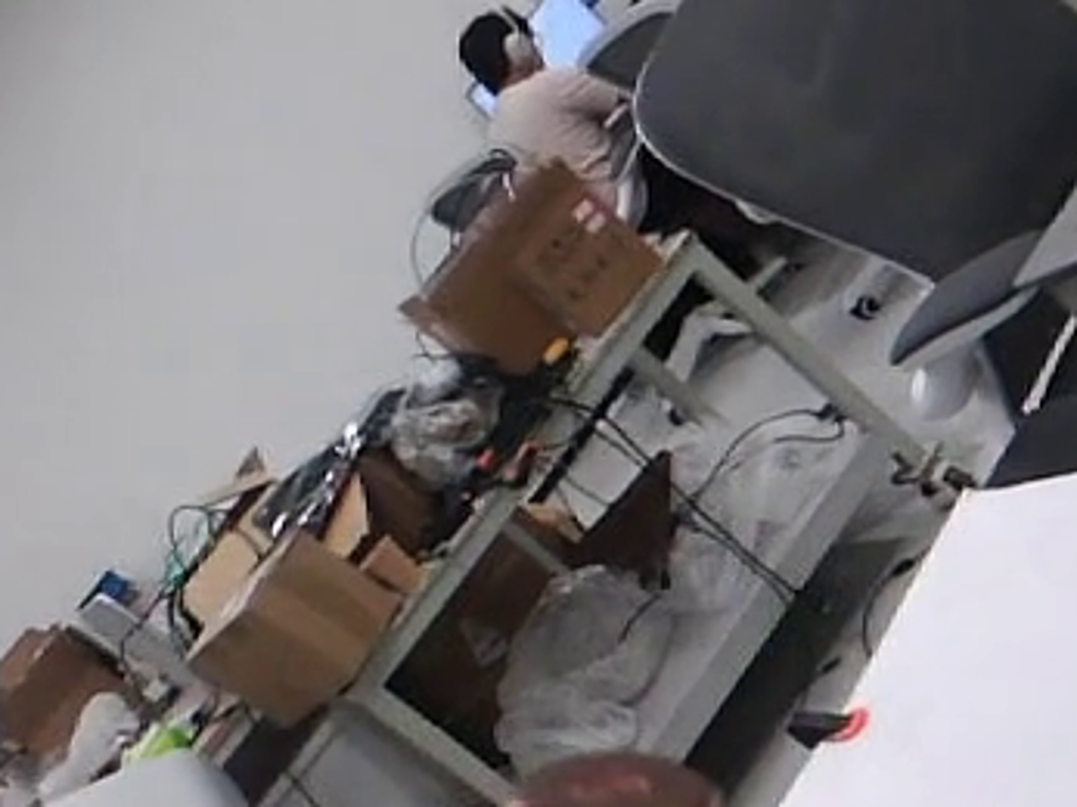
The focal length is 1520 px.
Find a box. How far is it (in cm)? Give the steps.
Location: (293, 637)
Edge pixels: (239, 593), (356, 674)
Size in the image = √((356 - 239)² + (674 - 593)²) = 142 px
True size ≈ 19.8 cm
Depth = focal length · true size / size in the image = 1520 · 19.8 / 142 = 211.9 cm
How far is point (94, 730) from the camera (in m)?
2.85
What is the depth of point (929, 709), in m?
0.76
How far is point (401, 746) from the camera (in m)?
2.39
